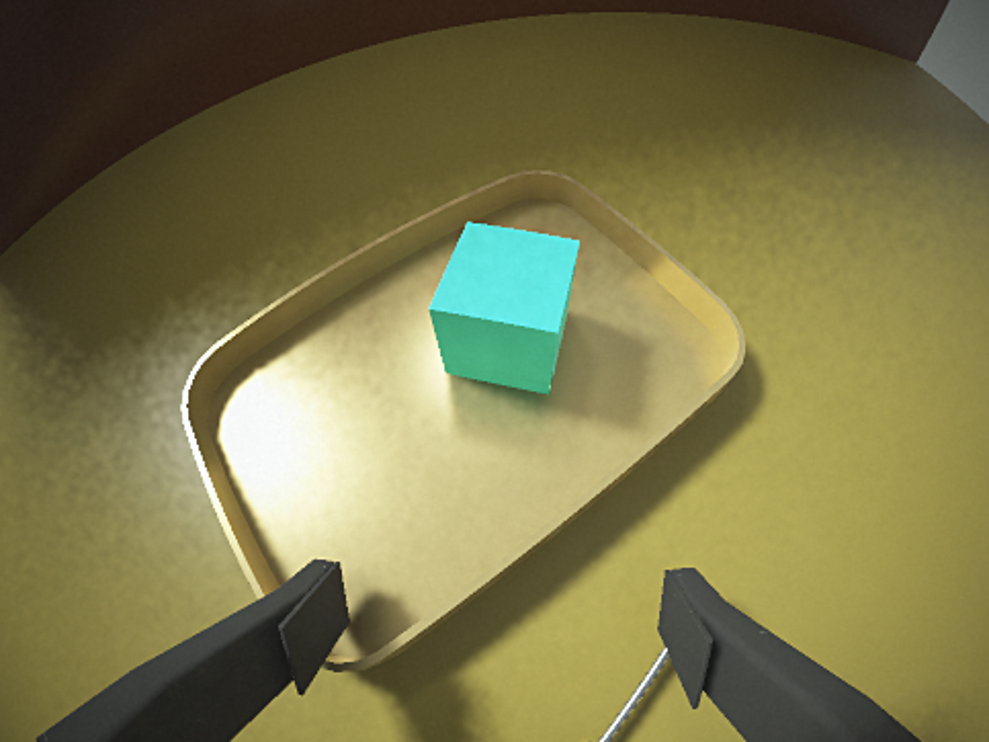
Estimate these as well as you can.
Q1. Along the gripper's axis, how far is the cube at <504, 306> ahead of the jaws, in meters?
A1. It's 0.023 m.

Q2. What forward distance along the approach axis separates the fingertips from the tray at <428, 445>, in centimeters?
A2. About 4.1 cm along the axis.

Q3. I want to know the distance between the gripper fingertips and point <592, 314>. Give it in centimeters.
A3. My estimate: 12.6 cm.

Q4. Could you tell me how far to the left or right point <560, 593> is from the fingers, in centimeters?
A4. About 2.0 cm to the right.

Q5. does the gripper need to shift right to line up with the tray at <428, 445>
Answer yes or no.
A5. No

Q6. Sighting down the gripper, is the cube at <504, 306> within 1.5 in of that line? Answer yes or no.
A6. No

